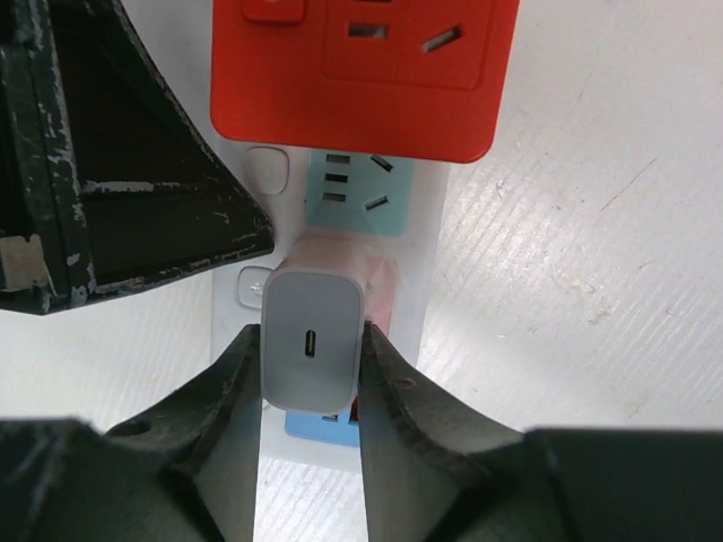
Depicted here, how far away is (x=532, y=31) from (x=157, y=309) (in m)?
0.18

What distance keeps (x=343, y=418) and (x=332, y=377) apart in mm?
53

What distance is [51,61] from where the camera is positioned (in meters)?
0.09

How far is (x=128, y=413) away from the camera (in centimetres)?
22.5

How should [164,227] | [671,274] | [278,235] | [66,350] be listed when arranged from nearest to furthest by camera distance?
[164,227]
[278,235]
[671,274]
[66,350]

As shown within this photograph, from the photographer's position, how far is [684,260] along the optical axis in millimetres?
188

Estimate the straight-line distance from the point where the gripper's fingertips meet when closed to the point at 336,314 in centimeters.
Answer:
2.1

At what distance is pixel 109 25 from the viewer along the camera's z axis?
10.4 cm

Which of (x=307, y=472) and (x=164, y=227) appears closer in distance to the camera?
(x=164, y=227)

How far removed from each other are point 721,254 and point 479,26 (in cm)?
14.8

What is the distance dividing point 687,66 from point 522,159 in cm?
5.7

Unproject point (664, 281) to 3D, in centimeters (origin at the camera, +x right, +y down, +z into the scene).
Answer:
(11.1, 0.4, 19.0)

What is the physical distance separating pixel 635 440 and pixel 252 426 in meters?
0.08

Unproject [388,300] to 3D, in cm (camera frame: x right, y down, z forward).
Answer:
(0.9, 1.1, 18.4)

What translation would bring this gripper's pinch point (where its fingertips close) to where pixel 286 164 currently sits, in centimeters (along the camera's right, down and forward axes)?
(-0.9, -5.2, 0.9)

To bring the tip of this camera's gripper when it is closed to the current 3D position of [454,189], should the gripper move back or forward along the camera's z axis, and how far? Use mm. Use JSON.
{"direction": "forward", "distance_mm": 36}

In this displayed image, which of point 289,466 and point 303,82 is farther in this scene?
point 289,466

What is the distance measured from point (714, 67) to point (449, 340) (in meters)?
0.13

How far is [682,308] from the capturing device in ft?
0.63

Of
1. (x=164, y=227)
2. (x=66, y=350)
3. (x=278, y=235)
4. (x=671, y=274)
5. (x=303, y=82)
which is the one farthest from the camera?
(x=66, y=350)

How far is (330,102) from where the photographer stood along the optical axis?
9.5cm

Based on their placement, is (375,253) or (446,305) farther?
(446,305)

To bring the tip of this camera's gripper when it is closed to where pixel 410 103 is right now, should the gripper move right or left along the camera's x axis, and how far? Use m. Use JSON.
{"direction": "right", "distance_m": 0.024}

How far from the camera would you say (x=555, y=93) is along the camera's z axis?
17.4 cm

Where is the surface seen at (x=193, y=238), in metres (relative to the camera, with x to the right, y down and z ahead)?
(-0.046, -0.009, 0.131)

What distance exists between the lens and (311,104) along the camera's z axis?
0.10 meters

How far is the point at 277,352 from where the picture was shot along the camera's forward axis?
0.13m
